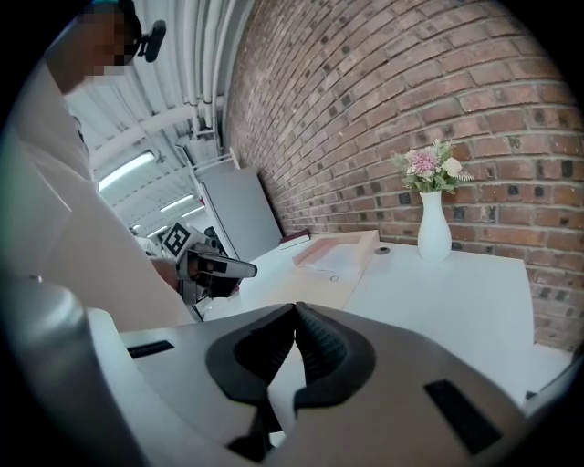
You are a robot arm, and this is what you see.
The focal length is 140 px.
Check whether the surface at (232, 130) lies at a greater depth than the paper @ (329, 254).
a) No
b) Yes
b
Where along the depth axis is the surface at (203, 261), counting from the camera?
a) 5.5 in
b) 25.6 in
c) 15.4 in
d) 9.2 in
d
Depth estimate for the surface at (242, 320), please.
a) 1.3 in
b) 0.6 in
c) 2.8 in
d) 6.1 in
c
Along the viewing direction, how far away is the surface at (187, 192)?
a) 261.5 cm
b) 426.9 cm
b
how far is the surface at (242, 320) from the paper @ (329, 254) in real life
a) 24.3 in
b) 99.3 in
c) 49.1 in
a
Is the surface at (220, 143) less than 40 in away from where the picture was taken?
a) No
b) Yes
a
